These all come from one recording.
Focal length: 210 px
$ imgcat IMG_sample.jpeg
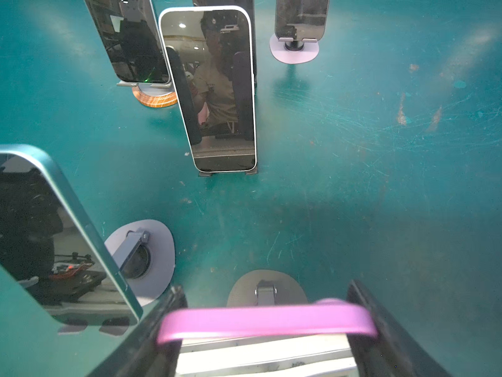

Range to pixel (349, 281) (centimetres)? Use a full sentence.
From the look of it, pixel (349, 281) is 21.9cm from the camera.
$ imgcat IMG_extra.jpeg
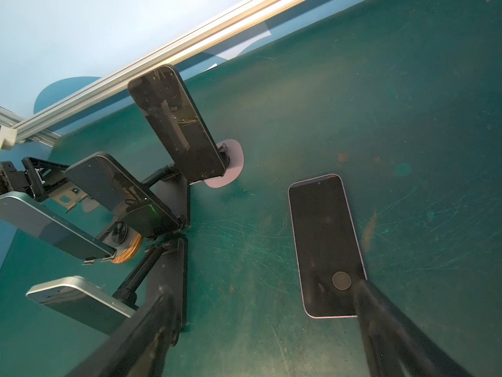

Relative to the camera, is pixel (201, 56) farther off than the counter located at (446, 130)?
yes
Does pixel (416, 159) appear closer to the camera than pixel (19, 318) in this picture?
yes
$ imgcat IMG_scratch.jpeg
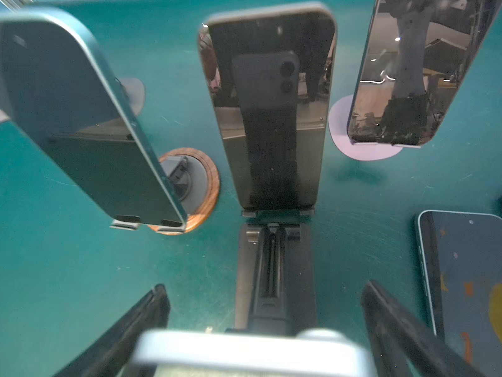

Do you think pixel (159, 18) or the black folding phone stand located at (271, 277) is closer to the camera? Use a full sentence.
From the camera's viewpoint, the closer of pixel (159, 18) and the black folding phone stand located at (271, 277) is the black folding phone stand located at (271, 277).
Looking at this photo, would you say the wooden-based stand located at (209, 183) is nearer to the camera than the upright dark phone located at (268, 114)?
no
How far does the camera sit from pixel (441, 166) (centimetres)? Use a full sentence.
From where the picture was taken, pixel (441, 166) is about 20.6cm away.
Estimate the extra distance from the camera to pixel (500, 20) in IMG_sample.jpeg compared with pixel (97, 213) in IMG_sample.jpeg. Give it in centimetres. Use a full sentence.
Subtracting the depth of pixel (97, 213) in IMG_sample.jpeg from that of pixel (500, 20) in IMG_sample.jpeg gives 7.4cm.
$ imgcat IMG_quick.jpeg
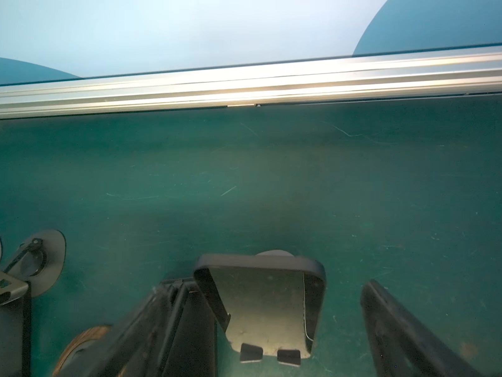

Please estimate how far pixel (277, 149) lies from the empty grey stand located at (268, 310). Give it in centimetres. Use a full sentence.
The distance from pixel (277, 149) to the empty grey stand located at (268, 310) is 21.3cm.
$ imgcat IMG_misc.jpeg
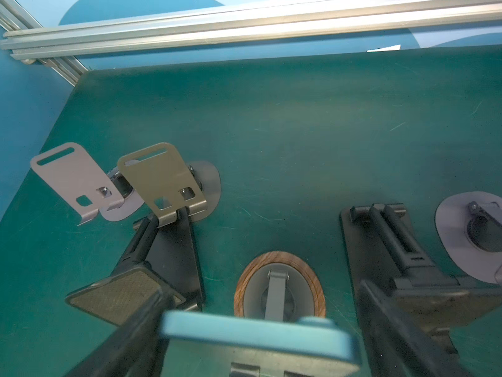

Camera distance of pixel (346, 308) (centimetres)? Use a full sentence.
Looking through the camera, pixel (346, 308) is about 21.3cm away.
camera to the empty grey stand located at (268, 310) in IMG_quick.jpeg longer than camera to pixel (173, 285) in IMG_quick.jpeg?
no
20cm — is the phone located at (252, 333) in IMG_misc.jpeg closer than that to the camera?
yes
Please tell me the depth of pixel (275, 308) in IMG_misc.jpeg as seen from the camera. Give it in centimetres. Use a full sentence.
The distance between the camera and pixel (275, 308) in IMG_misc.jpeg comes out to 19.0cm.
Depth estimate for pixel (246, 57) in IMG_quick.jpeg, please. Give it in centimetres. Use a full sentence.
The depth of pixel (246, 57) in IMG_quick.jpeg is 26.6cm.
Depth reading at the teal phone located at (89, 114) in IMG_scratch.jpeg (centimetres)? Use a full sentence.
Relative to the camera, the teal phone located at (89, 114) in IMG_scratch.jpeg sits at a depth of 10.8cm.
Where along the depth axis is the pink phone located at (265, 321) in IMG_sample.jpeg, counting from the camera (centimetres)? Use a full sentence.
The camera depth at the pink phone located at (265, 321) in IMG_sample.jpeg is 6.8cm.
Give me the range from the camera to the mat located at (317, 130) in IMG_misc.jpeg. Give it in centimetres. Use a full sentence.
The image puts the mat located at (317, 130) in IMG_misc.jpeg at a depth of 28.3cm.
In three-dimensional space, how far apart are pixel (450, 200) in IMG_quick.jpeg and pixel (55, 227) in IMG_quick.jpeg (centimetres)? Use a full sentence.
distance from pixel (450, 200) in IMG_quick.jpeg to pixel (55, 227) in IMG_quick.jpeg is roughly 53.9cm
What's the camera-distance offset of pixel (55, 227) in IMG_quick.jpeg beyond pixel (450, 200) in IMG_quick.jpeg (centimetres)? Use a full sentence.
Behind pixel (450, 200) in IMG_quick.jpeg, at a greater camera distance, sits pixel (55, 227) in IMG_quick.jpeg, by 8.5cm.
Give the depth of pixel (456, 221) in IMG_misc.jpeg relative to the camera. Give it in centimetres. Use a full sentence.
Measured from the camera, pixel (456, 221) in IMG_misc.jpeg is 21.2cm away.
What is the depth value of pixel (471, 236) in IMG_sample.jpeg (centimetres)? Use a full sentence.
The z-distance from the camera to pixel (471, 236) in IMG_sample.jpeg is 22.5cm.
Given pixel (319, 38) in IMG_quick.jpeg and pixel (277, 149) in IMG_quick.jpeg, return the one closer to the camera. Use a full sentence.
Between pixel (277, 149) in IMG_quick.jpeg and pixel (319, 38) in IMG_quick.jpeg, the nearer to the camera turns out to be pixel (319, 38) in IMG_quick.jpeg.
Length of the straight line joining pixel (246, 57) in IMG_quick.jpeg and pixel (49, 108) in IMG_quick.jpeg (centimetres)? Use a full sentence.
The distance from pixel (246, 57) in IMG_quick.jpeg to pixel (49, 108) in IMG_quick.jpeg is 28.7cm.
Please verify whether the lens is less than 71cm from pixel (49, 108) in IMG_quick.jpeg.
yes
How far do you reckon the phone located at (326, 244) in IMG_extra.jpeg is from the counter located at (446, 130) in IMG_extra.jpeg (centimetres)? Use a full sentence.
Going straight from the phone located at (326, 244) in IMG_extra.jpeg to the counter located at (446, 130) in IMG_extra.jpeg covers 18.9cm.
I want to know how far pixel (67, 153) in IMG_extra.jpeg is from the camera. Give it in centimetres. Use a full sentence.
The camera depth at pixel (67, 153) in IMG_extra.jpeg is 64.3cm.
